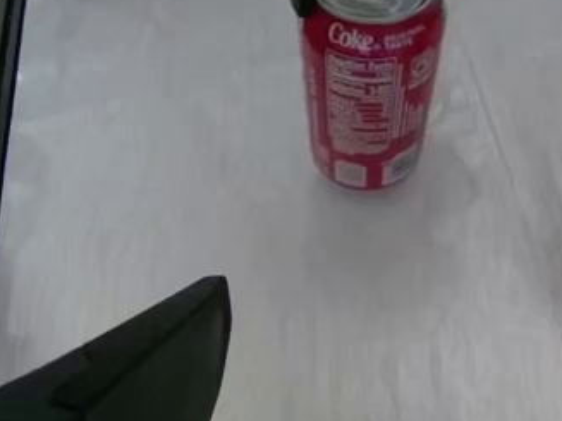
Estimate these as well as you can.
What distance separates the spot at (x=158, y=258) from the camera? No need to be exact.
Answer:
345 mm
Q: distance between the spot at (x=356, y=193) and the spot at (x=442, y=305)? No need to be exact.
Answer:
84 mm
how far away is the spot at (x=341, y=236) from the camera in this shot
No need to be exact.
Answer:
325 mm
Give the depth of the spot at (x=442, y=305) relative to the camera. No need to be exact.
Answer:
295 mm
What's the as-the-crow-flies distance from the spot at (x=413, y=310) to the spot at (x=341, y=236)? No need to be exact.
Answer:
60 mm
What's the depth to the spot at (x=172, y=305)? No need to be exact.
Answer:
92 mm
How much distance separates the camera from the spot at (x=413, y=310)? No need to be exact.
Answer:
298 mm
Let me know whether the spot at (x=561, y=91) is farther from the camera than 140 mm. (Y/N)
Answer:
Y
